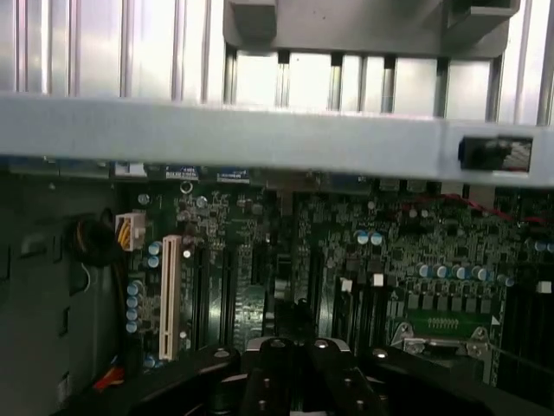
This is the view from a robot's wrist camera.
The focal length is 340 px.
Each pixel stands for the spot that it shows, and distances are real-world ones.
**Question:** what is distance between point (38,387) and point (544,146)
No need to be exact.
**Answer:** about 9 in

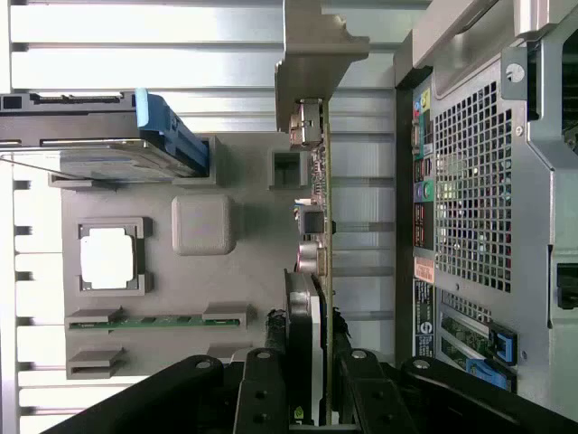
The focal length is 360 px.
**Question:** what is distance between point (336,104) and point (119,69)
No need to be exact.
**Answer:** about 8 in

